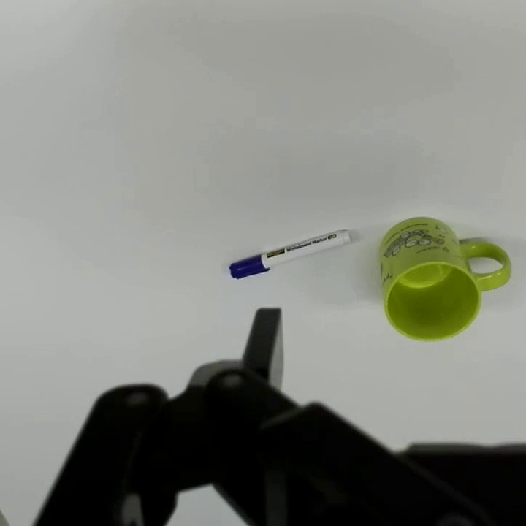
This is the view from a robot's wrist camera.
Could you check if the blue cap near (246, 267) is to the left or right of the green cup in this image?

left

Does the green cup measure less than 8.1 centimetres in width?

no

